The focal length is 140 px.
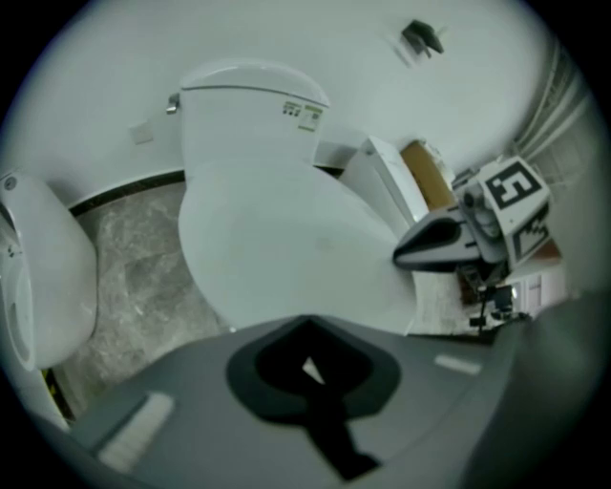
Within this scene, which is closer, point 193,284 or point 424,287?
point 193,284

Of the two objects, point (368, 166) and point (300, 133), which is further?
point (368, 166)

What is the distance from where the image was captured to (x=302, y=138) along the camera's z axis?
1.198ft

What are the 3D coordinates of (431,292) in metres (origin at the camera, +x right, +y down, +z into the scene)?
(1.583, 0.598, 1.437)

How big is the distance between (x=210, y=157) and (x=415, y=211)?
884 millimetres

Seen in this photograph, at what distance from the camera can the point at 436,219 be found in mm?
150

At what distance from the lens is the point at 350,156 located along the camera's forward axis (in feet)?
3.213

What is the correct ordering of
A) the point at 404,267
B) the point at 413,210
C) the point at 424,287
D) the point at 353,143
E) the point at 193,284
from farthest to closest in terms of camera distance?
the point at 424,287
the point at 353,143
the point at 413,210
the point at 193,284
the point at 404,267

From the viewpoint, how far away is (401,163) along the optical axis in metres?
0.774

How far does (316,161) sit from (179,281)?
3.570 ft

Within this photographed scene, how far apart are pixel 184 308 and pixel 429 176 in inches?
72.59

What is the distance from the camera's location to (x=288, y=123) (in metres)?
0.311

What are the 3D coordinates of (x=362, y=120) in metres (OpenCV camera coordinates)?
(0.331, -0.752, 0.671)

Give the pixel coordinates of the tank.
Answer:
[244, 115]

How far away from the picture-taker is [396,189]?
0.619 meters

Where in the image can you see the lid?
(286, 247)

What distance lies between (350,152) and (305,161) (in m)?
0.737

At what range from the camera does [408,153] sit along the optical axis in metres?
1.019

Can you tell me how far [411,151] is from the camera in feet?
3.227
